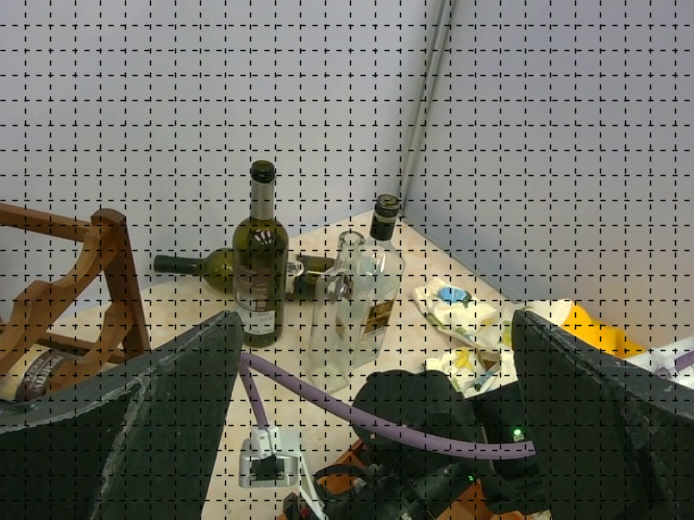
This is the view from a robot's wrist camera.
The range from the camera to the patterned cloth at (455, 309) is eighty-one centimetres.
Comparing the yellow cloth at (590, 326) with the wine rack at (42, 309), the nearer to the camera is the wine rack.
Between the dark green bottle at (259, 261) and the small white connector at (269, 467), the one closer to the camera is the small white connector.
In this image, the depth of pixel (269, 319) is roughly sixty-eight centimetres.
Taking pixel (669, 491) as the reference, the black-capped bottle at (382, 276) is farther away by fifty-three centimetres.
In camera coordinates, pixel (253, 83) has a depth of seventy-two centimetres.
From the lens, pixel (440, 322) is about seventy-nine centimetres away.
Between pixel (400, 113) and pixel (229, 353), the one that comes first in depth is pixel (229, 353).
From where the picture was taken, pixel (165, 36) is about sixty-one centimetres away.
